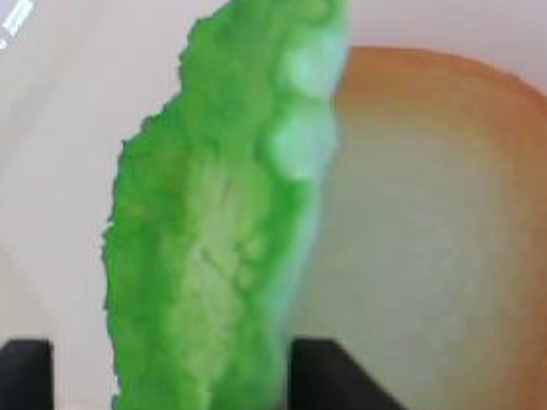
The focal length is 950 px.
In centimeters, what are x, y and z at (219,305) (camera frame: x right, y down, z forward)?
(-0.7, 1.3, 12.1)

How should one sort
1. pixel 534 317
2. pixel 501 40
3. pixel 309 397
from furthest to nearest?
pixel 501 40 → pixel 534 317 → pixel 309 397

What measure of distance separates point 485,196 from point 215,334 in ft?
0.234

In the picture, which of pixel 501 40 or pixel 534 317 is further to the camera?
pixel 501 40

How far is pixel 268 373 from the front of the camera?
0.119m

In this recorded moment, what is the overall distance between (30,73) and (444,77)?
12.7 centimetres

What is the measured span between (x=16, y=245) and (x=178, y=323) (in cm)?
14.6

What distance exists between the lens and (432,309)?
0.177m

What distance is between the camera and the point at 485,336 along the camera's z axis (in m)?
0.171

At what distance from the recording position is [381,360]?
0.593 feet

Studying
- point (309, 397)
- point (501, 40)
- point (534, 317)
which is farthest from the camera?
point (501, 40)

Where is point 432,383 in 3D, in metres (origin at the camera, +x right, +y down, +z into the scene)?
(0.028, 0.032, 0.175)

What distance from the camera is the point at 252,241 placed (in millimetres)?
120

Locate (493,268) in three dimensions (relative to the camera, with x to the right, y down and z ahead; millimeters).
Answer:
(38, 11, 172)

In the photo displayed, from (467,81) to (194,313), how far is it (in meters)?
0.082

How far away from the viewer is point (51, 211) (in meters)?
0.252

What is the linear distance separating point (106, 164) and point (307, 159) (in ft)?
0.437

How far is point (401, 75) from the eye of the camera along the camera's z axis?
0.186 meters

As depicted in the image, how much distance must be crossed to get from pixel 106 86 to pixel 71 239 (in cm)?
4.1

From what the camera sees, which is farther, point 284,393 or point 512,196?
point 512,196

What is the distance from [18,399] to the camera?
0.098m

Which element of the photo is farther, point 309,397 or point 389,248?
point 389,248

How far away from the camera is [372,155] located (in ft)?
0.612
